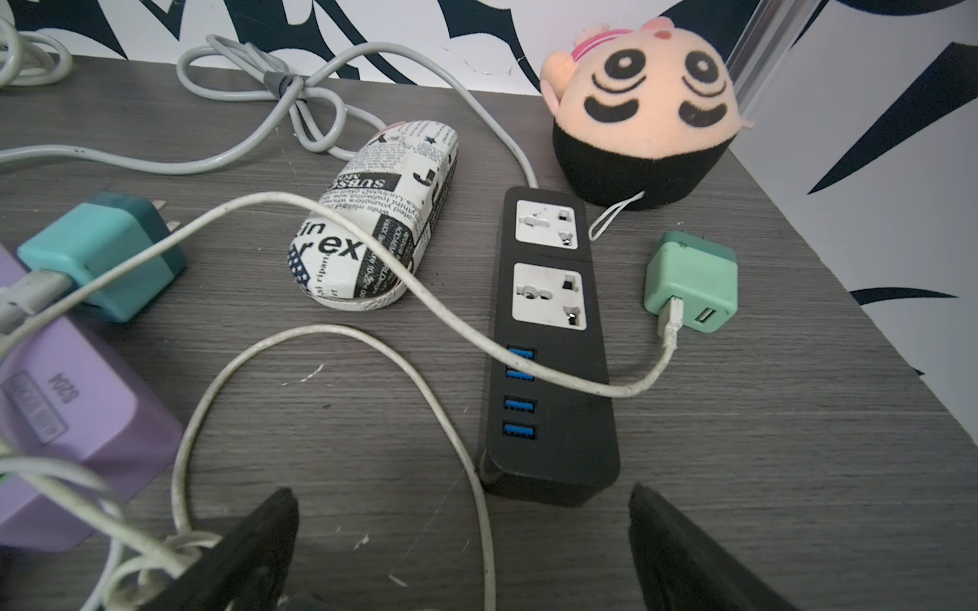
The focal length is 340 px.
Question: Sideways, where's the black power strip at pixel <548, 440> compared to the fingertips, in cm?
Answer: right: 2.7 cm

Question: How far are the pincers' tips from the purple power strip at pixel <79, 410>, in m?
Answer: around 0.134 m

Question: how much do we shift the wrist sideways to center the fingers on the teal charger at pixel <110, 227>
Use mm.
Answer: left: 162 mm

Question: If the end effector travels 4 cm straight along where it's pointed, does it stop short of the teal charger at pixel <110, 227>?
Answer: yes

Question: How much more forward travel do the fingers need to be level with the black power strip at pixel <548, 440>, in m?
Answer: around 0.028 m

